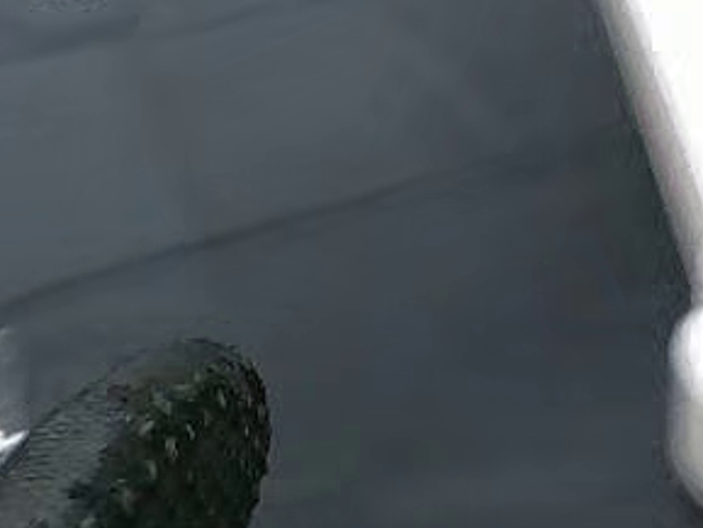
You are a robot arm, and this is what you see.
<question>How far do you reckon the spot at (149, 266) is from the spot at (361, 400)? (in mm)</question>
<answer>97 mm</answer>
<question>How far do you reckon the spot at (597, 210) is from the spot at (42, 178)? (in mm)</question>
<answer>203 mm</answer>
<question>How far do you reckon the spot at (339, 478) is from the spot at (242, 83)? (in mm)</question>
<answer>225 mm</answer>
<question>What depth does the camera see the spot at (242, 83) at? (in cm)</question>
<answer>Approximately 43.2 cm.</answer>
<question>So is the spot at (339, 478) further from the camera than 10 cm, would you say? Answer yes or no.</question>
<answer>Yes</answer>
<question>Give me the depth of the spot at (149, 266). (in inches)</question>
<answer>Depth: 13.2 in.</answer>
